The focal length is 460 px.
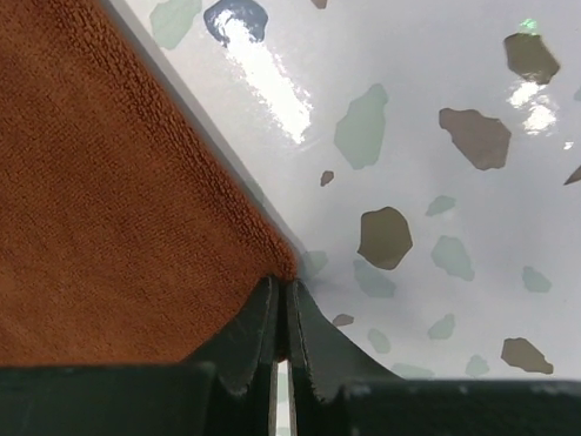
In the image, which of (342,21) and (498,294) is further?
(498,294)

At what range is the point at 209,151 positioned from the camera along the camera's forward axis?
130 mm

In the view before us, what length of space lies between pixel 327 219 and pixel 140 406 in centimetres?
10.7

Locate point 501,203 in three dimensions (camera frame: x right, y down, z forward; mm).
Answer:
(56, -4, 122)

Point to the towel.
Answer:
(55, 179)

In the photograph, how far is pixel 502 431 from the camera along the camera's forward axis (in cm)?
3.1

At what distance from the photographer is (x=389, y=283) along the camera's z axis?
143mm

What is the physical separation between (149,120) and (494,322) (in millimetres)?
118

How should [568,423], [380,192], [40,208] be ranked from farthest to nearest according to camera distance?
[40,208], [380,192], [568,423]

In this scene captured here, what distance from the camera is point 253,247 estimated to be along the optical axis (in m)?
0.142

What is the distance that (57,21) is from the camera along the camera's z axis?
11.9 centimetres

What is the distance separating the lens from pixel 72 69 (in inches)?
4.89

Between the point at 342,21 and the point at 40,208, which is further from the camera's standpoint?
the point at 40,208

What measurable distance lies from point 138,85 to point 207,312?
7.7 centimetres

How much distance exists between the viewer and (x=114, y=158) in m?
0.135

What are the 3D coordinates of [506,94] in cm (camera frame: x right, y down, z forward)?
(5.0, -2.9, 10.8)

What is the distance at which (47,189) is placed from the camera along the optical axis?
0.145 meters

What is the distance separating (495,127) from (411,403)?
97 mm
